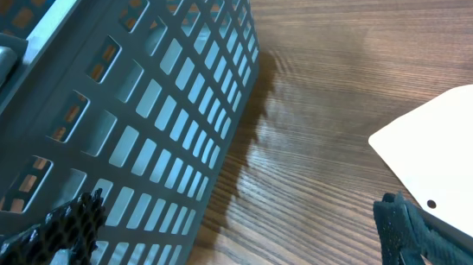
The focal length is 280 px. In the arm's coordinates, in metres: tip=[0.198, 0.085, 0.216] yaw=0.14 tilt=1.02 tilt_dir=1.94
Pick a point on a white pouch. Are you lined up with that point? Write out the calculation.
White pouch: pixel (455, 153)
Where the gripper would land if lowered vertically: (316, 251)
Error right in the picture ≈ 0.140 m
Error up in the picture ≈ 0.077 m
Picture right, in the arm's axes = (cos(yaw), sin(yaw)) = (cos(0.14), sin(0.14)) = (0.990, 0.140)
Picture up, in the arm's axes = (-sin(yaw), cos(yaw)) = (-0.140, 0.990)
Move = error right × picture right + error up × picture up = 0.140 × (0.990, 0.140) + 0.077 × (-0.140, 0.990) = (0.128, 0.096) m
New position = tip + move = (0.198, 0.085) + (0.128, 0.096) = (0.326, 0.181) m
Distance to move = √(0.128² + 0.096²) = 0.160 m
Lined up (within 0.02 m)? 0.160 ≥ 0.02, so no
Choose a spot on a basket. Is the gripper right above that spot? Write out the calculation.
Basket: pixel (135, 84)
Where the gripper would land if lowered vertically: (316, 251)
Error right in the picture ≈ -0.080 m
Error up in the picture ≈ 0.087 m
Picture right, in the arm's axes = (cos(yaw), sin(yaw)) = (cos(0.14), sin(0.14)) = (0.990, 0.140)
Picture up, in the arm's axes = (-sin(yaw), cos(yaw)) = (-0.140, 0.990)
Move = error right × picture right + error up × picture up = -0.080 × (0.990, 0.140) + 0.087 × (-0.140, 0.990) = (-0.091, 0.075) m
New position = tip + move = (0.198, 0.085) + (-0.091, 0.075) = (0.107, 0.160) m
Distance to move = √((-0.091)² + 0.075²) = 0.118 m
Lined up (within 0.02 m)? 0.118 ≥ 0.02, so no
